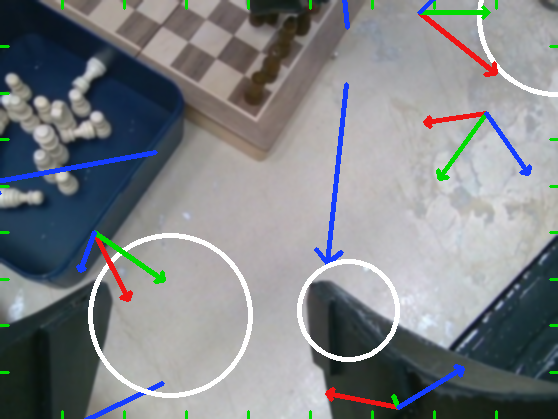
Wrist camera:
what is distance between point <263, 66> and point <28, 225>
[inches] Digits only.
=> 9.4
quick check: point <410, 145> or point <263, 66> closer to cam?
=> point <263, 66>
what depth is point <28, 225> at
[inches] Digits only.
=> 12.7
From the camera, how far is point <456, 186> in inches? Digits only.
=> 16.7
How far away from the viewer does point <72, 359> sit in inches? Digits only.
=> 4.1
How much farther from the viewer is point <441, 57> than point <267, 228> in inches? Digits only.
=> 3.8
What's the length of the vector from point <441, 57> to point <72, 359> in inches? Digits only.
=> 18.6
